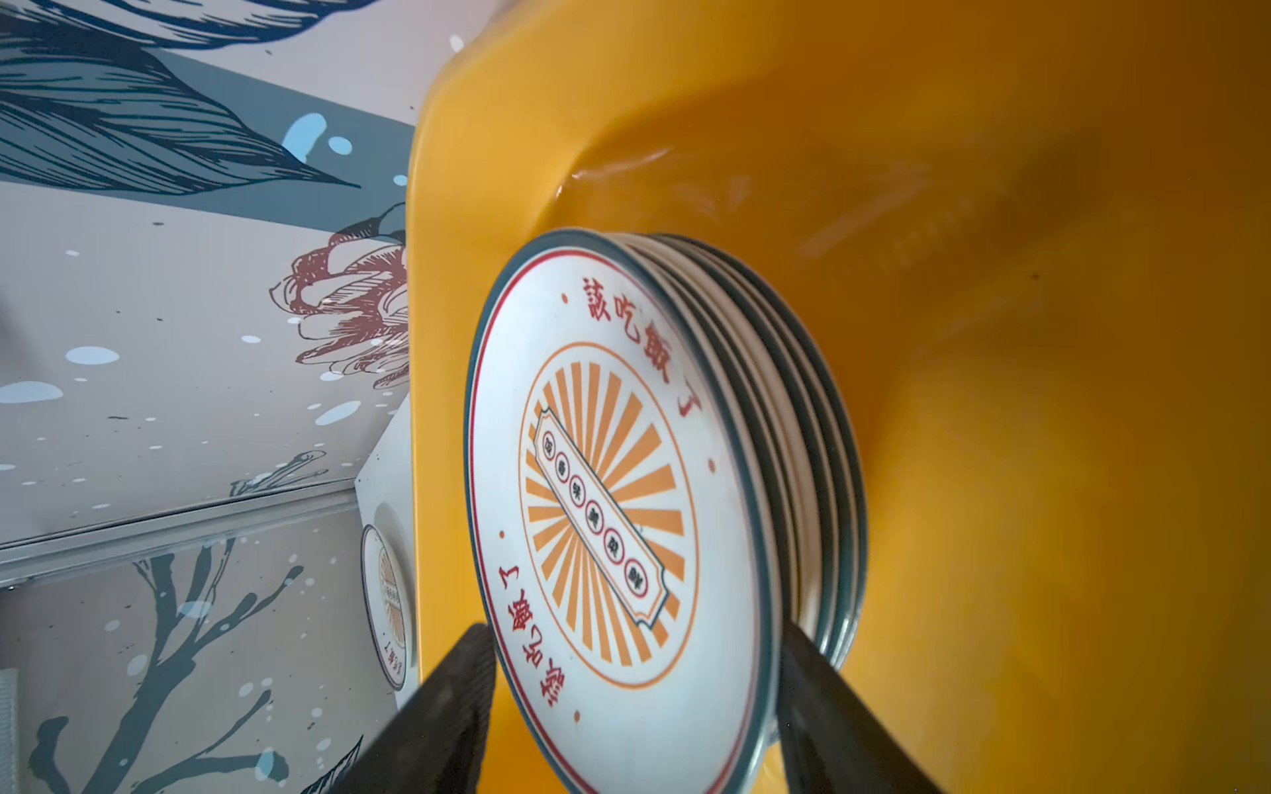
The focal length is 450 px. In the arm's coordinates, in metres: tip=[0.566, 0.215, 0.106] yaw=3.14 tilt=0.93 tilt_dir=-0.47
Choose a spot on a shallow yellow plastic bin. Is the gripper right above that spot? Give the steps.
Shallow yellow plastic bin: pixel (986, 177)
Where the gripper would land: (706, 601)
Offset right in the picture ≈ 0.040 m
Offset up in the picture ≈ 0.097 m
Picture right, in the arm's axes = (cos(yaw), sin(yaw)) = (cos(3.14), sin(3.14)) = (-1.000, 0.002)
Picture up, in the arm's axes = (-sin(yaw), cos(yaw)) = (-0.002, -1.000)
Move = offset right × picture right + offset up × picture up = 0.040 × (-1.000, 0.002) + 0.097 × (-0.002, -1.000) = (-0.040, -0.097) m
Target = tip + move = (0.566, 0.215) + (-0.040, -0.097) = (0.526, 0.118) m
Length of the move = √((-0.040)² + (-0.097)²) = 0.105 m
Lined up (within 0.02 m)? 0.105 ≥ 0.02, so no
